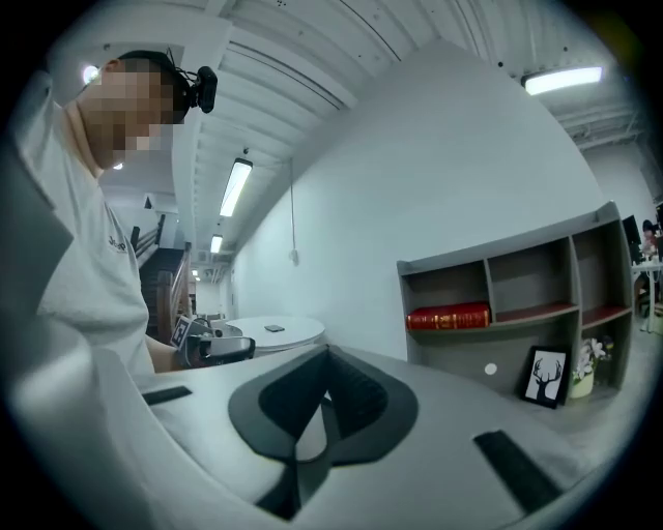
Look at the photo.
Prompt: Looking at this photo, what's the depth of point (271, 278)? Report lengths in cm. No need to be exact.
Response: approximately 177 cm

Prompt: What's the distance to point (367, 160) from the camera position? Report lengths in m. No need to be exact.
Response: approximately 0.86 m

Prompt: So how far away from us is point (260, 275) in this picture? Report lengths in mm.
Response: approximately 2051 mm

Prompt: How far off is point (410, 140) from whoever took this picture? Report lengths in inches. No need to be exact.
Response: approximately 26 in

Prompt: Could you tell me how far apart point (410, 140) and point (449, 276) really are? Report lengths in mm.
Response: approximately 719 mm

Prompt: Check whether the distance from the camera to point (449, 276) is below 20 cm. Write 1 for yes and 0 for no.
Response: 0

